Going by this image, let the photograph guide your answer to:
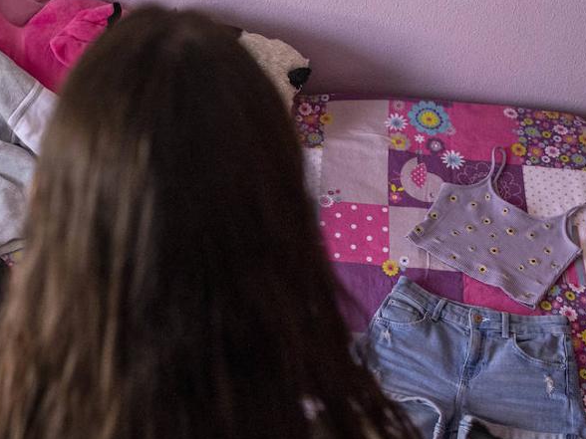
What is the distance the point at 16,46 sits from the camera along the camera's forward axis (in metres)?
1.91

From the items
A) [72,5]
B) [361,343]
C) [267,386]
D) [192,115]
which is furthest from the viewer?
[72,5]

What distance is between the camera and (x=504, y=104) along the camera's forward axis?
2.17 metres

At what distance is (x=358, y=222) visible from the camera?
1852 millimetres

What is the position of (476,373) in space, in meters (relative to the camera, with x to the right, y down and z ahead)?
(0.31, 0.27, 1.62)

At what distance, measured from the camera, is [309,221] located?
0.71 m

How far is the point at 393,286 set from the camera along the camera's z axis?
1.76m

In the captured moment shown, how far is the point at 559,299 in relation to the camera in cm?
177

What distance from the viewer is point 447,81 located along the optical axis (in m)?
2.14

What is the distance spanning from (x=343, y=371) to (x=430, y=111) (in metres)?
1.35

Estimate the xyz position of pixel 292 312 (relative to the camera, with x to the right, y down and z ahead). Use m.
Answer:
(0.00, 0.07, 0.70)

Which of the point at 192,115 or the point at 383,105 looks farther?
the point at 383,105

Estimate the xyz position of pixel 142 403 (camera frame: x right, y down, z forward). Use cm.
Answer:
(-11, 13, 66)

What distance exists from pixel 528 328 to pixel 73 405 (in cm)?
119

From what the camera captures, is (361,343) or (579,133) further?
(579,133)

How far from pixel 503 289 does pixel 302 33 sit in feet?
2.40

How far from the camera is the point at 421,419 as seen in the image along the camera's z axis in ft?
5.06

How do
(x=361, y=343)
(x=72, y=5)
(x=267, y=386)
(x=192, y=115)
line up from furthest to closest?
(x=72, y=5)
(x=361, y=343)
(x=267, y=386)
(x=192, y=115)

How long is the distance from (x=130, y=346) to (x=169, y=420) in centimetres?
7

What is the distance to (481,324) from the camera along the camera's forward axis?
1.69 m

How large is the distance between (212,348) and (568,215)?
1373 millimetres

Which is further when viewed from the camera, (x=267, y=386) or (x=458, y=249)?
(x=458, y=249)

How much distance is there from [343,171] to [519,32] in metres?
0.49
